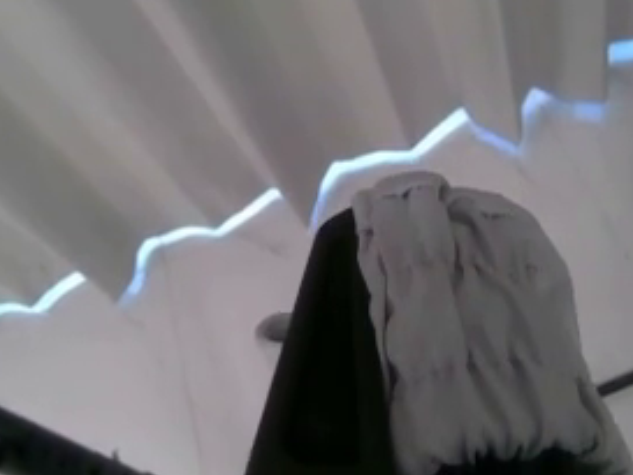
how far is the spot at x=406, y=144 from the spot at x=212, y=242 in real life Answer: The distance is about 42.9 centimeters.
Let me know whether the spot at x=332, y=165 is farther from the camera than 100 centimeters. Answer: Yep
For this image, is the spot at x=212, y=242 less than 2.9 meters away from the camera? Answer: Yep
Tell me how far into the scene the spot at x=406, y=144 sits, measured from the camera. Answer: 144.2 centimeters, roughly.
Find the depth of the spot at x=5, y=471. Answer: Maybe 56.4 centimeters.
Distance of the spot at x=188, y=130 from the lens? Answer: Around 129.6 centimeters.
